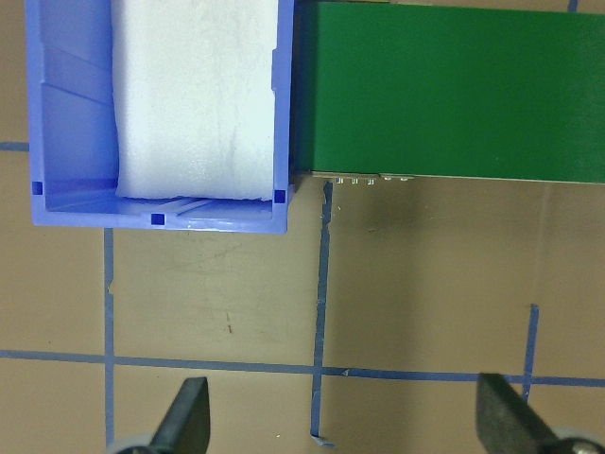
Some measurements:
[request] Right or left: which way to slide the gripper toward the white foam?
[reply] left
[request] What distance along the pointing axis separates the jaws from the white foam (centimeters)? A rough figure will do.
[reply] roughly 29 centimeters
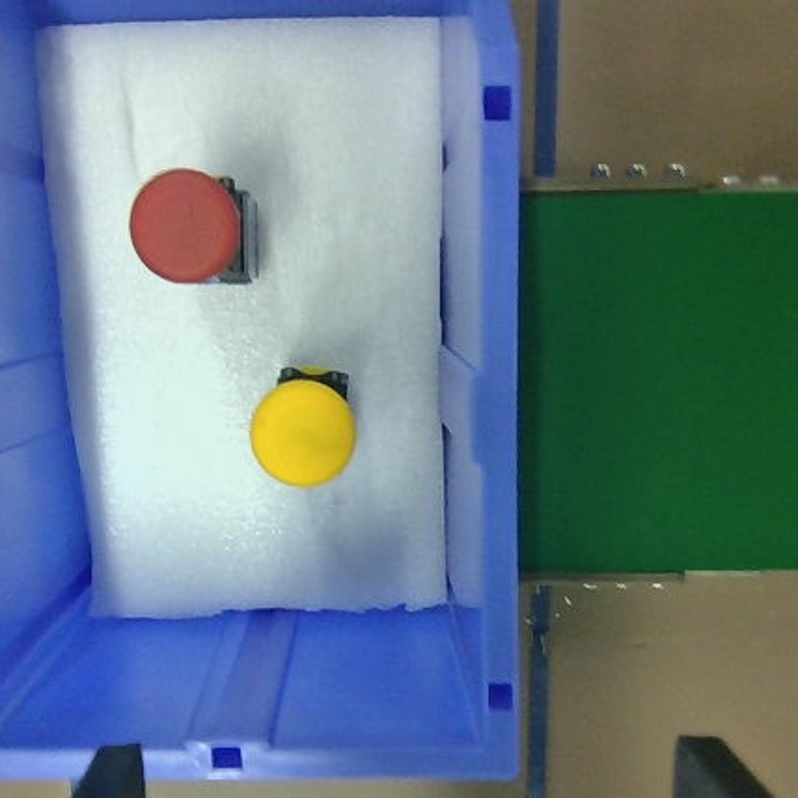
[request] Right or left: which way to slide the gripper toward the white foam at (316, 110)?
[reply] left
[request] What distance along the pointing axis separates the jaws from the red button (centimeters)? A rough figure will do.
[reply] roughly 13 centimeters
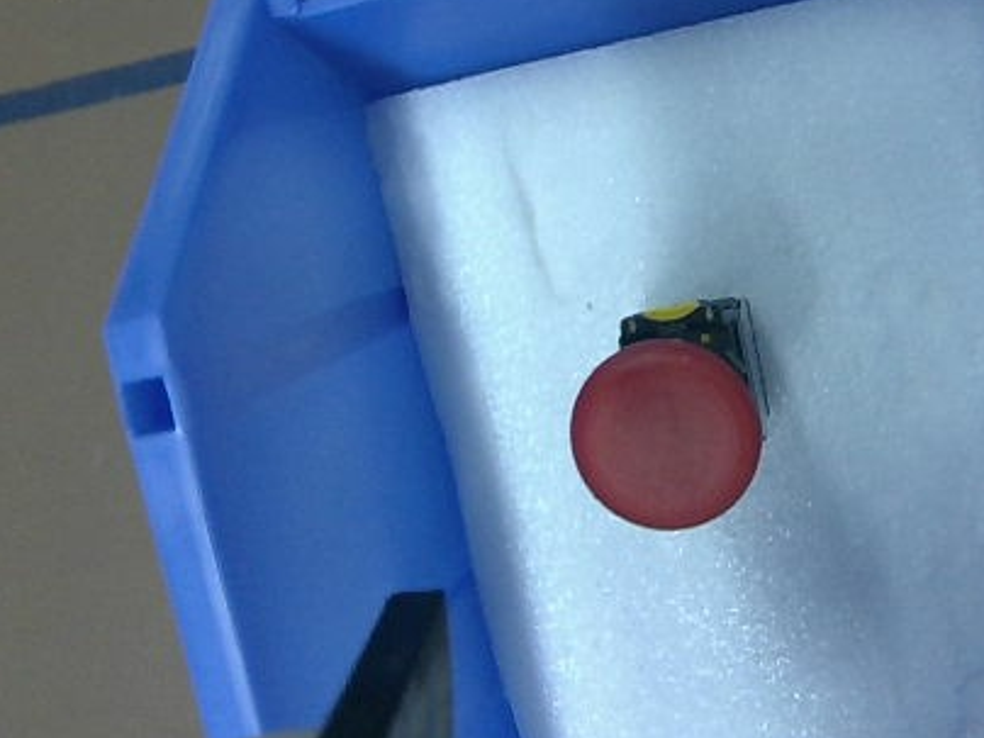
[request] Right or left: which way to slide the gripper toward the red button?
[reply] left
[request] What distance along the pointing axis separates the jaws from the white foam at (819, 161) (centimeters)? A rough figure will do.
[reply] roughly 14 centimeters
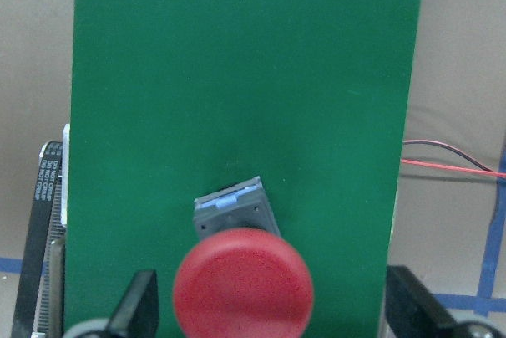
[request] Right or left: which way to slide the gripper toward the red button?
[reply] left
